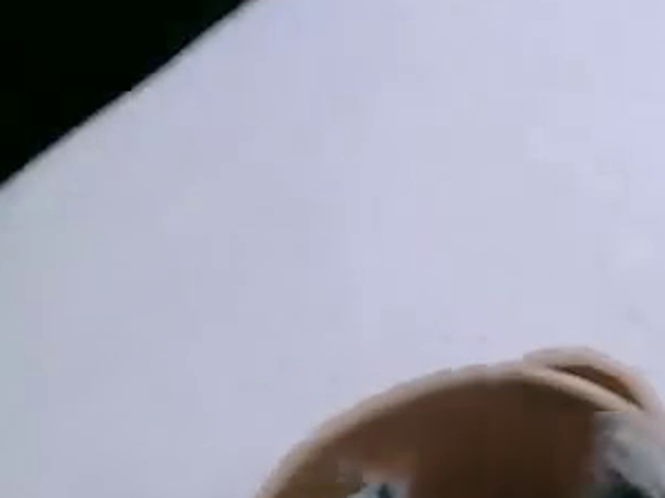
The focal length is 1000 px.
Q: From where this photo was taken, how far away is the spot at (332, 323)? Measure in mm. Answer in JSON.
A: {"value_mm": 336}
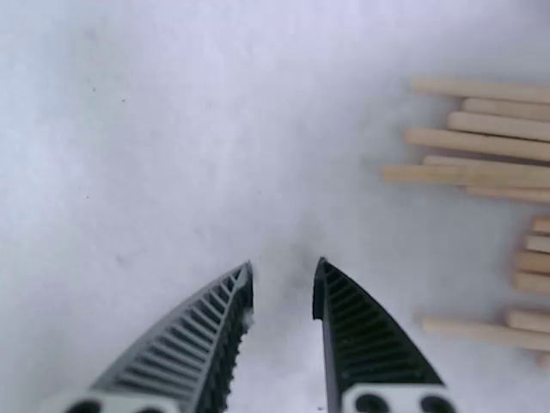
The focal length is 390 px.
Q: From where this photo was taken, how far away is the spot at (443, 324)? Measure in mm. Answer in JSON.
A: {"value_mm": 139}
